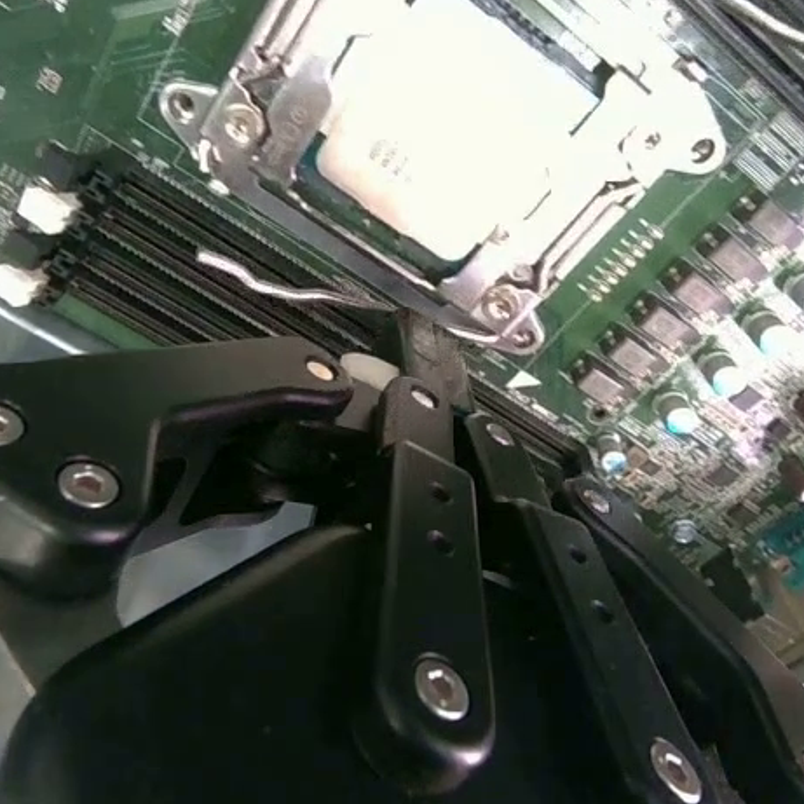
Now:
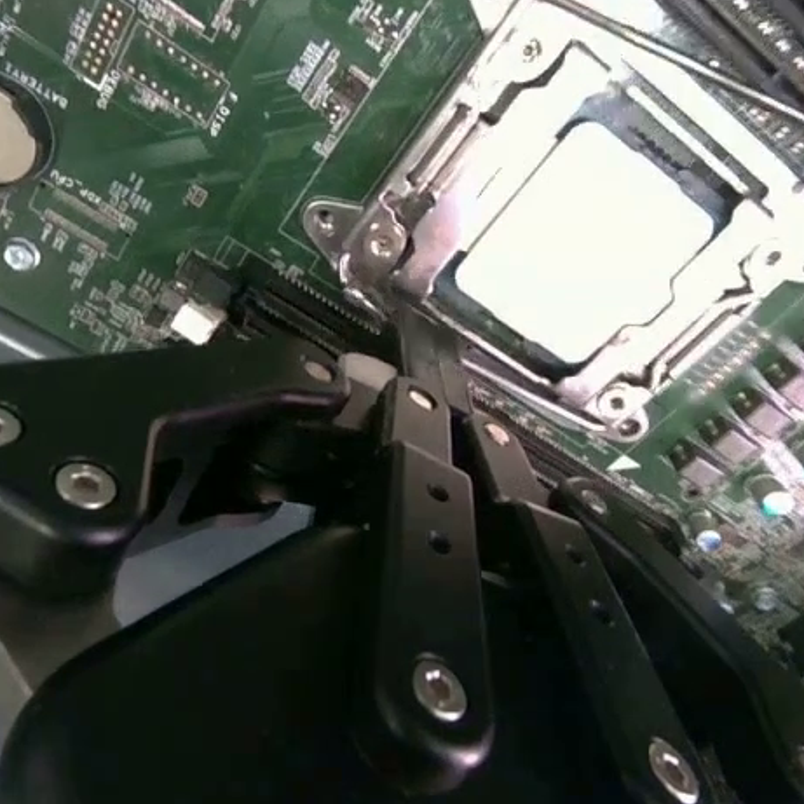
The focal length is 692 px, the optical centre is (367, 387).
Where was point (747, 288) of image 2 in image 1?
[632, 179]
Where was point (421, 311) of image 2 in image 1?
[289, 205]
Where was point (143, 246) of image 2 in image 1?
[2, 137]
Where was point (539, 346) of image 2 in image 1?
[415, 242]
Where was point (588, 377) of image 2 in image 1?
[470, 278]
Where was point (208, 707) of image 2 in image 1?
on the gripper
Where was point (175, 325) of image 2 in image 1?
[22, 211]
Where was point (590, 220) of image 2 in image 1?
[451, 97]
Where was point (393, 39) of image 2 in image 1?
out of view
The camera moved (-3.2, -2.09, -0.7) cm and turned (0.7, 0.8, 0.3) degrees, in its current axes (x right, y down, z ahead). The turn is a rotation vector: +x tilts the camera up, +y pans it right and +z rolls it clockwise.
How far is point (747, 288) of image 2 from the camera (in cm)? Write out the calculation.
Same point in image 1: (632, 179)
Lens distortion: small
Without the rotation = (632, 179) rotated by (-0.7, -0.8, -0.3) degrees = (619, 188)
Parallax in x = 619 - 747 = -128 px
Pixels from centre = 619 - 367 = 252 px
Depth = (focal length * move right - pixels from centre * move ahead) / parallax = (692 * (-3.2) - 252 * (-0.7)) / (-128) = (-2214.4 - (-176.4)) / (-128) = -2038 / (-128) = 15.9 cm
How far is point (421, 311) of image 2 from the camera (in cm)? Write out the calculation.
Same point in image 1: (289, 205)
Lens distortion: small
Without the rotation = (289, 205) rotated by (-0.7, -0.8, -0.3) degrees = (279, 214)
Parallax in x = 279 - 421 = -142 px
Pixels from centre = 279 - 367 = -88 px
Depth = (focal length * move right - pixels from centre * move ahead) / parallax = (692 * (-3.2) - (-88) * (-0.7)) / (-142) = (-2214.4 - 61.6) / (-142) = -2276 / (-142) = 16.0 cm
